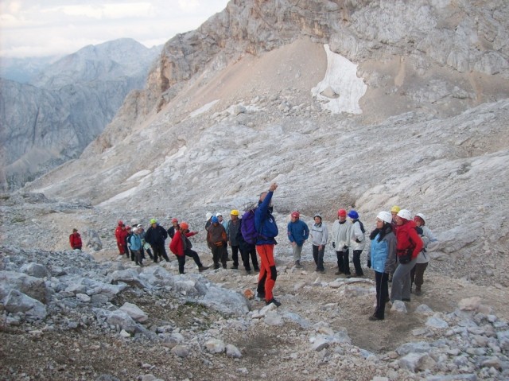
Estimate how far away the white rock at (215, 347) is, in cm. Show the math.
Edges: (204, 346), (225, 346)
Actual size ≈ 27.0 cm
Size in pixels = 225 - 204 = 21 px
Focal length ≈ 500 px
Distance from the camera = focal length * actual size / size in pixels = 500 * 27.0 / 21 = 642.9 cm
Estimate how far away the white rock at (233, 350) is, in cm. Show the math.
Edges: (225, 352), (240, 352)
Actual size ≈ 19.6 cm
Size in pixels = 240 - 225 = 15 px
Distance from the camera = focal length * actual size / size in pixels = 500 * 19.6 / 15 = 653.3 cm
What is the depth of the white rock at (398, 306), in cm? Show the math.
Edges: (390, 309), (406, 309)
Actual size ≈ 27.6 cm
Size in pixels = 406 - 390 = 16 px
Distance from the camera = focal length * actual size / size in pixels = 500 * 27.6 / 16 = 862.5 cm
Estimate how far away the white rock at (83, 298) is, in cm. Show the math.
Edges: (75, 295), (90, 299)
Actual size ≈ 21.3 cm
Size in pixels = sqrt((90 - 75)^2 + (299 - 295)^2) = 16 px
Distance from the camera = focal length * actual size / size in pixels = 500 * 21.3 / 16 = 665.6 cm
